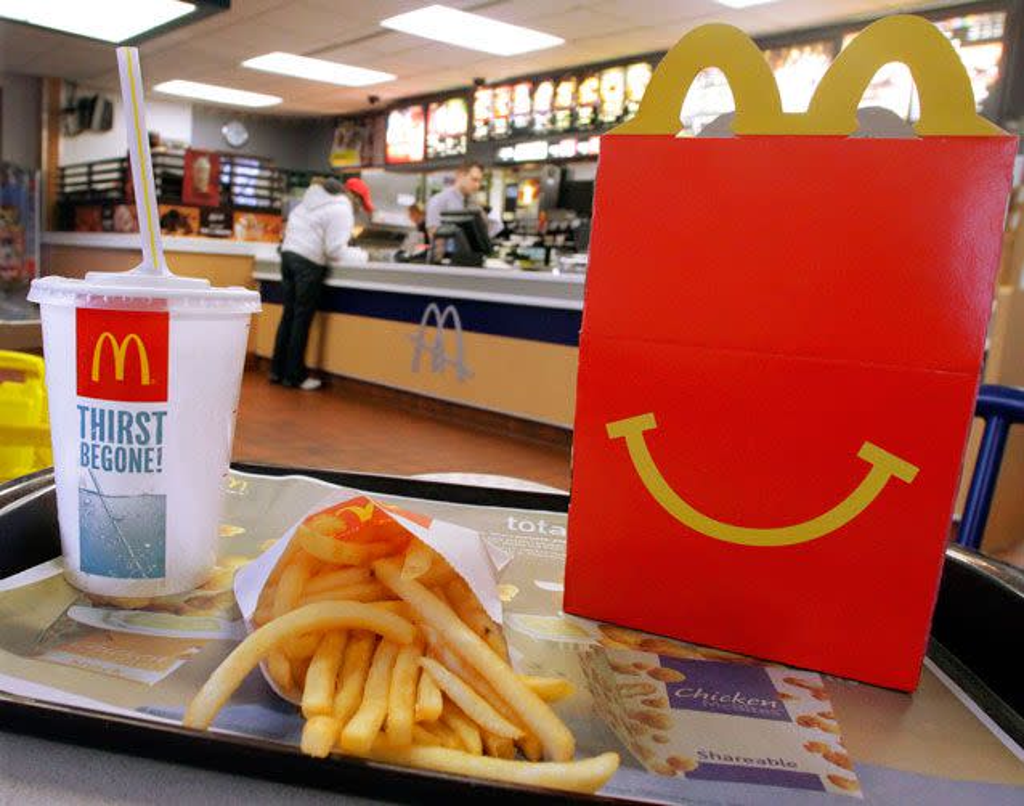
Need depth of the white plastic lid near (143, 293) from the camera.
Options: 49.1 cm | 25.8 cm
49.1 cm
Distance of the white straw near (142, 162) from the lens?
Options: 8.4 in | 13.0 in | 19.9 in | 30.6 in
19.9 in
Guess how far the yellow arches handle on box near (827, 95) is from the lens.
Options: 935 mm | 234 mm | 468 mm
468 mm
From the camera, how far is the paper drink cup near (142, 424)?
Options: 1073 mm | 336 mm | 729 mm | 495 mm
495 mm
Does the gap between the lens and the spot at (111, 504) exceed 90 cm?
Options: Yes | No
No
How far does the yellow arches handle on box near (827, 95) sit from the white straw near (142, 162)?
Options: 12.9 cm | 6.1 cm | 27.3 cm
27.3 cm
